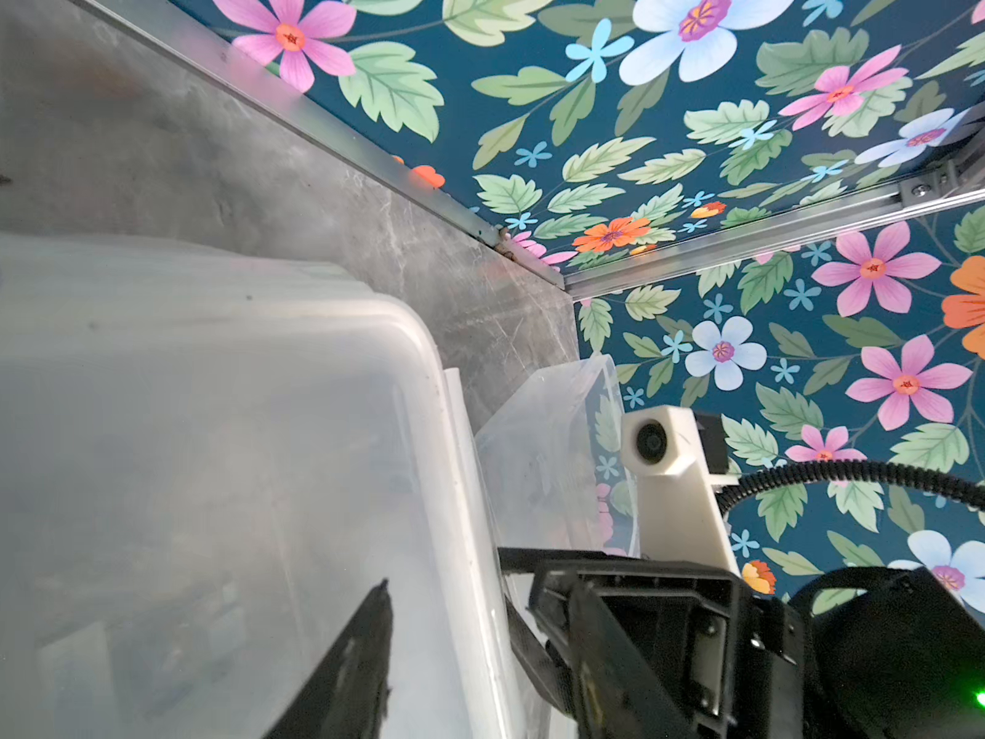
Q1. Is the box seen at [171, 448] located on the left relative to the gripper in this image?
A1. yes

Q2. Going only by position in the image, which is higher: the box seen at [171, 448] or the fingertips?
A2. the box seen at [171, 448]

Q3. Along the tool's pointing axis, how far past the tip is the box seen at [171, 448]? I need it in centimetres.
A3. 3.9

